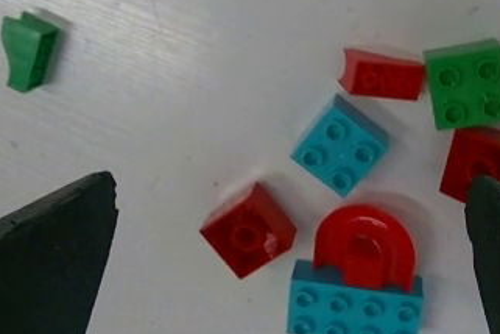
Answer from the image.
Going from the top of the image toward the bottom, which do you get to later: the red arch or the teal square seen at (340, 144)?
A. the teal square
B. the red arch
B
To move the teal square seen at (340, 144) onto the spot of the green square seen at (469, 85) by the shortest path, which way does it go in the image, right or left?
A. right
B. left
A
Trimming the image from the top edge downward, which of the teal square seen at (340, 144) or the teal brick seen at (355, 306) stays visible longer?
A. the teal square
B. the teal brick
B
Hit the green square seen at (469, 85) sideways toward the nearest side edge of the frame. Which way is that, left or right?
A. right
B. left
A
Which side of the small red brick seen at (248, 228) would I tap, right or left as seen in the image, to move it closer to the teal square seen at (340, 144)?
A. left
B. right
A
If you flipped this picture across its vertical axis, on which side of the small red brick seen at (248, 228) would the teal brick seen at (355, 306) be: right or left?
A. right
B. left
B
